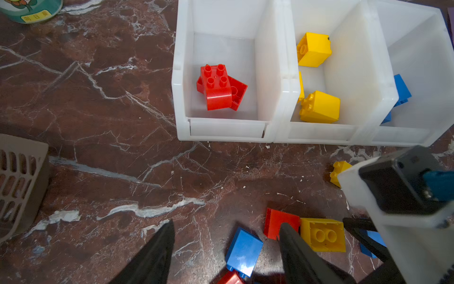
The yellow brick at (320, 108) is the target. Which way does the blue lego at (245, 249) have to move in the image to reach it, right or left?
Right.
Which direction in the image, down or up, should the yellow brick at (320, 108) be moved toward the blue lego at (245, 249)?
Down.
Robot gripper question: is the red lego at (276, 217) within 30 centimetres of the fingertips in a straight line?
Yes.
Assuming the fingertips can cover 11 centimetres in a straight line, is the yellow lego at (314, 51) close enough for them to reach?
No.
